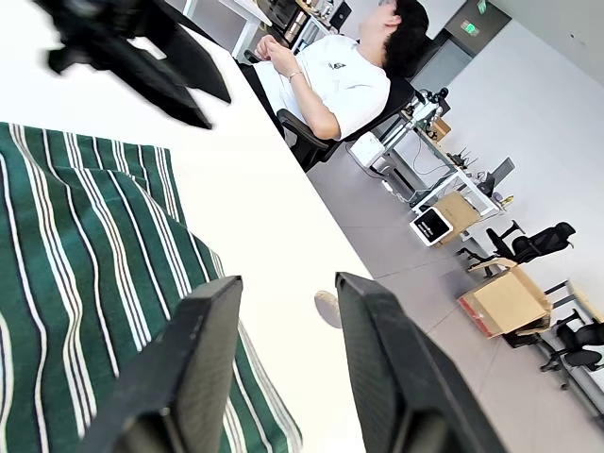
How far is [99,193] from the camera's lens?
237 mm

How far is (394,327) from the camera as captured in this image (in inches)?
2.58

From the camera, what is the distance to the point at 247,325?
0.246 metres

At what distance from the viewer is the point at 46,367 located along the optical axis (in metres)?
0.150

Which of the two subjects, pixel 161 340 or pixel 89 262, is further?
pixel 89 262

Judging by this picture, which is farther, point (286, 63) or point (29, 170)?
point (286, 63)

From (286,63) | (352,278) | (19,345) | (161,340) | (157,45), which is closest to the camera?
(161,340)

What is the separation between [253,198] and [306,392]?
0.237 m

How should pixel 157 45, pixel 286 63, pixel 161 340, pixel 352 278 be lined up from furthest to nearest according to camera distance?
1. pixel 286 63
2. pixel 157 45
3. pixel 352 278
4. pixel 161 340

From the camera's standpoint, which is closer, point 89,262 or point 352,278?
point 352,278

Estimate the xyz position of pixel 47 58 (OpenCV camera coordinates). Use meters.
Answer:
(-0.166, -0.126, 0.186)

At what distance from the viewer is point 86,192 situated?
23.0cm

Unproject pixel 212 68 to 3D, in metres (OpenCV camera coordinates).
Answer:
(-0.061, -0.128, 0.203)

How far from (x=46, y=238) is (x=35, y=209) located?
25 millimetres

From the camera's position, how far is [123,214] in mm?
237

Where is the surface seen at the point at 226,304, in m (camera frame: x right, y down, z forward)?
(-0.020, 0.016, 0.082)

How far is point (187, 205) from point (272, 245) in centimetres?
10.3

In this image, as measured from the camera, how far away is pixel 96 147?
0.882 ft

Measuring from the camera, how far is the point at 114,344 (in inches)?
6.96

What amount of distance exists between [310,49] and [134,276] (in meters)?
1.110

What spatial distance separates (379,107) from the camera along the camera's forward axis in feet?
3.130

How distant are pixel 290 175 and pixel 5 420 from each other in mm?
426
